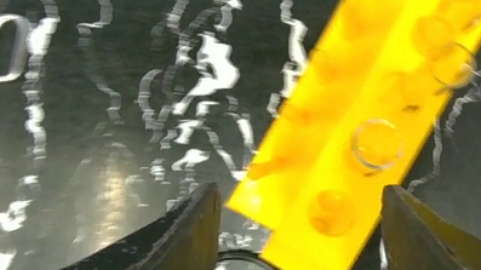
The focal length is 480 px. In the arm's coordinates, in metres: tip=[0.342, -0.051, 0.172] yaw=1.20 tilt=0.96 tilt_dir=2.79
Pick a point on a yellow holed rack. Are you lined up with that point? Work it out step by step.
Yellow holed rack: pixel (401, 39)
Spot straight below the gripper: (305, 187)
Gap right in the image ≈ 0.045 m
Gap up in the image ≈ 0.069 m
Image right, in the arm's axes = (cos(yaw), sin(yaw)) = (cos(1.20), sin(1.20)) = (0.362, 0.932)
Image up, in the arm's axes = (-sin(yaw), cos(yaw)) = (-0.932, 0.362)
Move = gap right × image right + gap up × image up = 0.045 × (0.362, 0.932) + 0.069 × (-0.932, 0.362) = (-0.048, 0.067) m
Goal = tip + move = (0.342, -0.051) + (-0.048, 0.067) = (0.294, 0.016) m
Length of the move = √((-0.048)² + 0.067²) = 0.082 m
Lined up (within 0.02 m)? 0.082 ≥ 0.02, so no
